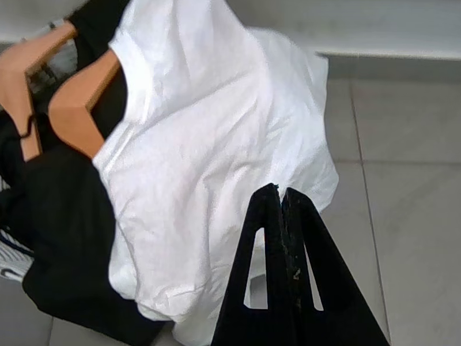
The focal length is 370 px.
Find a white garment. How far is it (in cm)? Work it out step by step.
Location: (217, 134)
Opposite edges: (99, 173), (336, 173)
Span in the image = 336 - 99 = 237 px
Real span: about 24.8 cm
Distance from the camera = focal length * real span / span in the image = 370 * 24.8 / 237 = 38.7 cm
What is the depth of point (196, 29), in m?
0.42
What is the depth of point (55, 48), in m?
0.45
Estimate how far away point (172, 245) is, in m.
0.34
